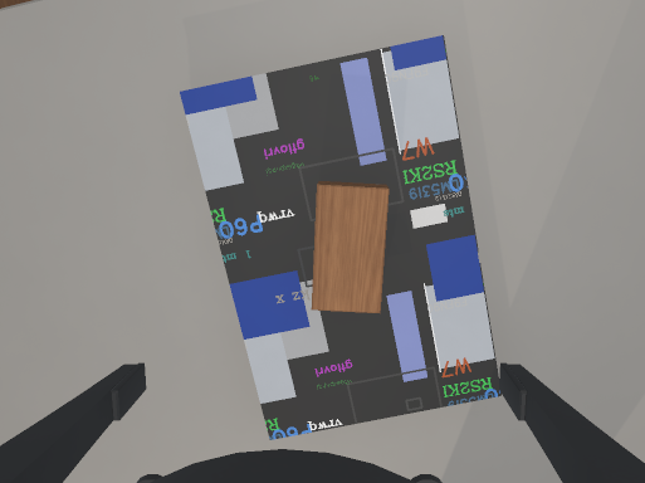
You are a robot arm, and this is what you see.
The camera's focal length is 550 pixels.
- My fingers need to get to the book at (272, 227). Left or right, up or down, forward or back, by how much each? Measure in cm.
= left: 4.3 / up: 1.2 / forward: 20.8
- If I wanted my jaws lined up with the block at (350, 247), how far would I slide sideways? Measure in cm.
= right: 0.8
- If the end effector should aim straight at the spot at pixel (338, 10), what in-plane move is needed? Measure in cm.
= right: 0.1 / up: 14.9
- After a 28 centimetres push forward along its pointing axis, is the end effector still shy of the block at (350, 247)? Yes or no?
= no
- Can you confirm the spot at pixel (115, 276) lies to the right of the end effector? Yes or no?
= no
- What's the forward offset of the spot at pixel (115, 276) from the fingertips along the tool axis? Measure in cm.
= 22.7
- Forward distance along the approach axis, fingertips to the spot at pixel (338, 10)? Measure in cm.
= 22.3
